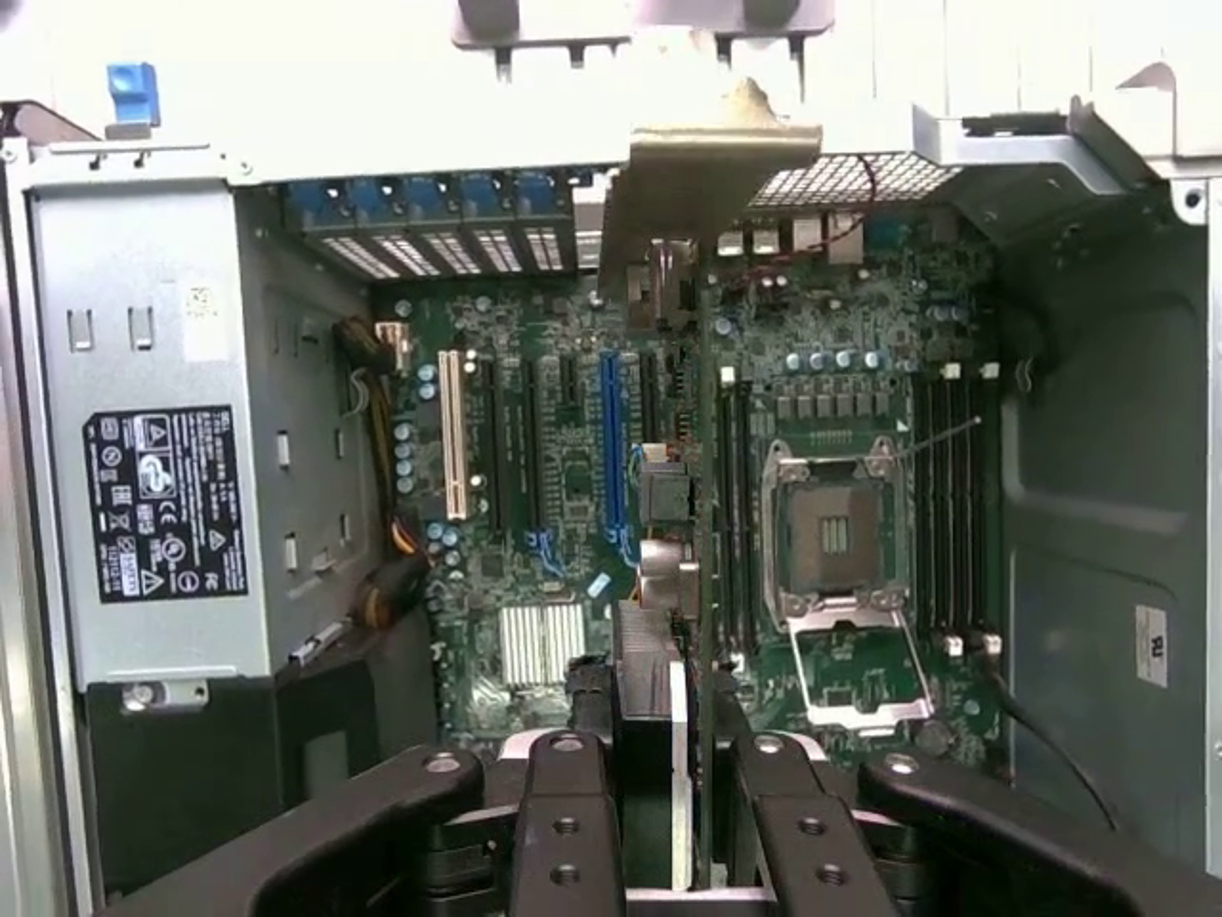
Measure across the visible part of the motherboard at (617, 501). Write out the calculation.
Physical size ≈ 31.5 cm
Endpoints: (402, 509), (996, 488)
Size in the image = sqrt((996 - 402)^2 + (509 - 488)^2) = 594 px
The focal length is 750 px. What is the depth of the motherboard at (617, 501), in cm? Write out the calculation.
Depth = focal length * physical size / size in the image = 750 * 31.5 / 594 = 39.8 cm
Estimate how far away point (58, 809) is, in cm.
25.4
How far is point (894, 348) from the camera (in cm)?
39.5
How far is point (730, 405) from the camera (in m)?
0.39
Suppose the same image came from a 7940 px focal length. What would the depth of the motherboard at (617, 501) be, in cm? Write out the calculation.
Depth = focal length * physical size / size in the image = 7940 * 31.5 / 594 = 421.1 cm
